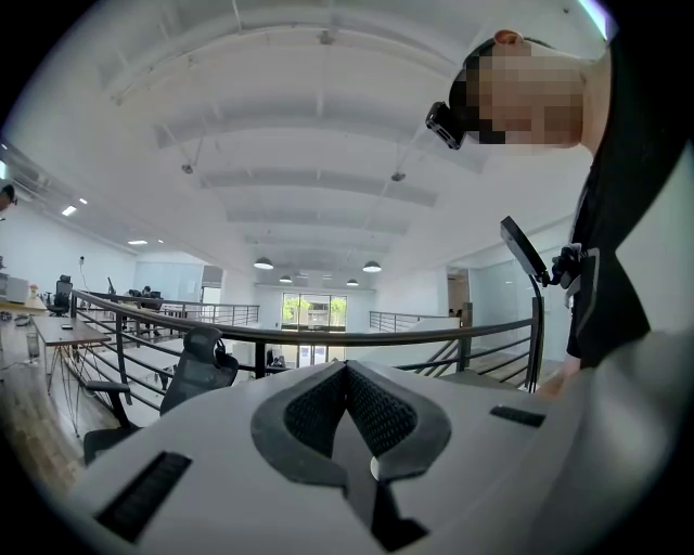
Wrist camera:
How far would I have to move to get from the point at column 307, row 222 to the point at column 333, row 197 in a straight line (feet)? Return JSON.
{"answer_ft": 4.2}
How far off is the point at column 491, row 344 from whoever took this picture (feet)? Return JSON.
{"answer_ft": 12.5}
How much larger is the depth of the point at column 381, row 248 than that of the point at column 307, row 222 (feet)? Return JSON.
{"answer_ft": 5.1}
